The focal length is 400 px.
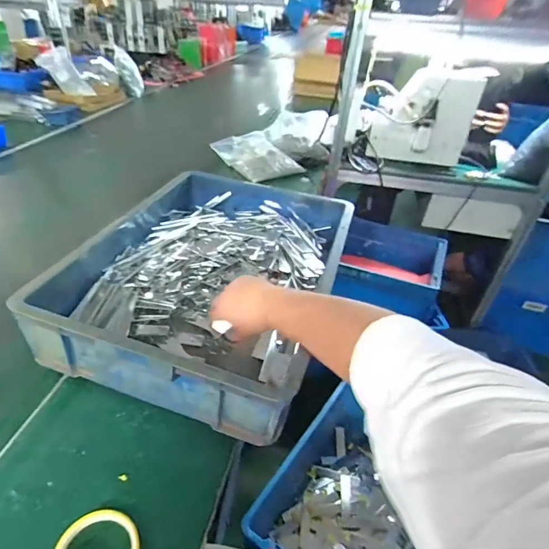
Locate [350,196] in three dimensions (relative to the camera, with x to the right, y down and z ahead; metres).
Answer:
(0.368, -0.380, 2.069)

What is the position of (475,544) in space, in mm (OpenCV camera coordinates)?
(120, 164, 243)

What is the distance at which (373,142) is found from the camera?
62.19 inches

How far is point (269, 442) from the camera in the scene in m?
0.520

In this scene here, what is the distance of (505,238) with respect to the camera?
1676 millimetres

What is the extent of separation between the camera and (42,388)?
0.609 meters

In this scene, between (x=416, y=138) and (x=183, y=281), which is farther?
(x=416, y=138)

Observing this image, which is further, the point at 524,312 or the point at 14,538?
the point at 524,312

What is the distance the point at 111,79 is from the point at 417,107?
164.4 centimetres

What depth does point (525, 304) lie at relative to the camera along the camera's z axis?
1811 mm

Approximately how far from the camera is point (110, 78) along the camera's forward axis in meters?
2.192

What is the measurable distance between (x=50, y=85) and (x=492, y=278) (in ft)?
8.429

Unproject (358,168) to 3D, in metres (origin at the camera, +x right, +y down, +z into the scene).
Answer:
(0.295, -0.378, 1.511)

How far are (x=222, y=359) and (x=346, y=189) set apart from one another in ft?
5.314

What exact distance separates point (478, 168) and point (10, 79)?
253.1 centimetres

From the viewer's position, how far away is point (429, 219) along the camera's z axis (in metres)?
1.692

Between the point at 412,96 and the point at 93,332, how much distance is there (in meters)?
1.453

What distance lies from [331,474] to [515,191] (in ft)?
3.910

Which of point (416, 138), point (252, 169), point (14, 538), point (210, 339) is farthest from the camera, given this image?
point (416, 138)

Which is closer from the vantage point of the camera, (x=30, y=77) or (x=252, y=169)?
(x=252, y=169)

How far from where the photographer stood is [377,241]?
1.640 m

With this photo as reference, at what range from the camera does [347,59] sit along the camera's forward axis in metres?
1.400

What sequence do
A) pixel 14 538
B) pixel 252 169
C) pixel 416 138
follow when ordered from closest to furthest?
pixel 14 538 → pixel 252 169 → pixel 416 138
